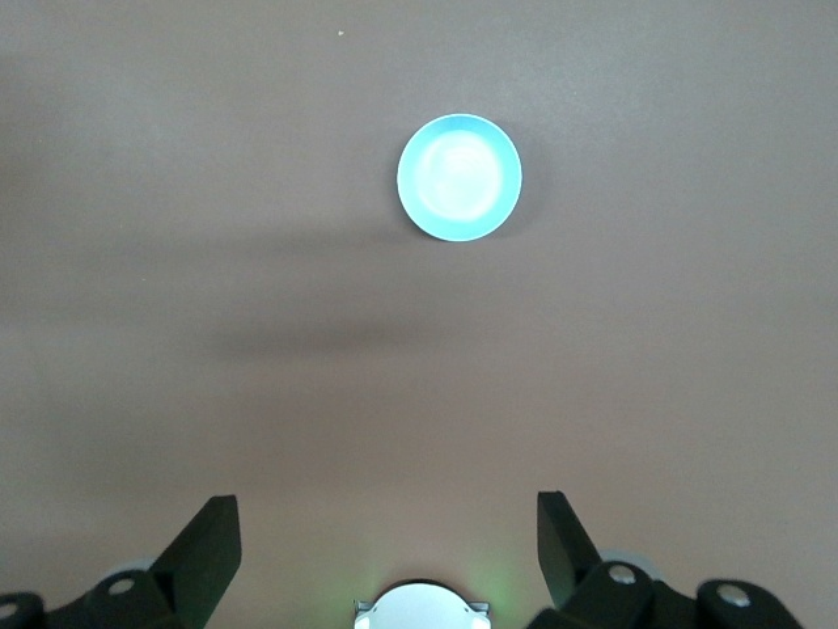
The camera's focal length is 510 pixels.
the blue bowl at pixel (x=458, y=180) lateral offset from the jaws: Right: 2.1 in
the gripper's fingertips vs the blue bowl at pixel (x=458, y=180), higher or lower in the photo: Lower
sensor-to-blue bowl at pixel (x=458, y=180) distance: 21.0 in
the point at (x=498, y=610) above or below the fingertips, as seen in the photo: Below
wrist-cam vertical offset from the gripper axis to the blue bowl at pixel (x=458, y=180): Up: 6.3 in
